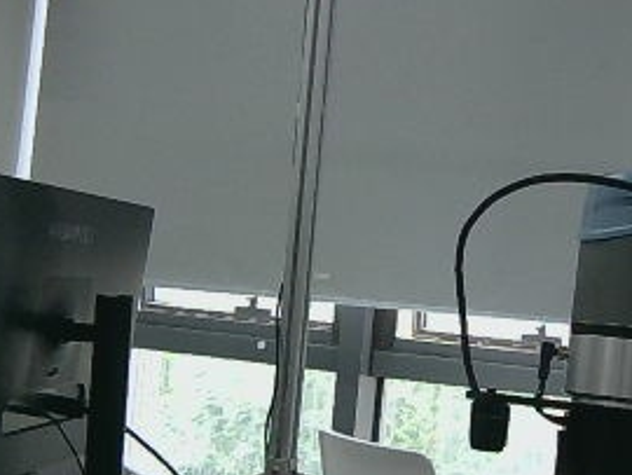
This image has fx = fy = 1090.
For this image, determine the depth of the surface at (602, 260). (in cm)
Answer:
The surface at (602, 260) sits about 67.3 cm away.
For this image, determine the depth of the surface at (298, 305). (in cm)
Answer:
The surface at (298, 305) sits about 143.7 cm away.
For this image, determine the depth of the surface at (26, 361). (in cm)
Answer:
The surface at (26, 361) sits about 119.8 cm away.
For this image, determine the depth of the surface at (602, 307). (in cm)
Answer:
The surface at (602, 307) sits about 66.5 cm away.
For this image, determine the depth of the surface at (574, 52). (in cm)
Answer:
The surface at (574, 52) sits about 248.4 cm away.
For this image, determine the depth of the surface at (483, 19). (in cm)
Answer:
The surface at (483, 19) sits about 256.3 cm away.
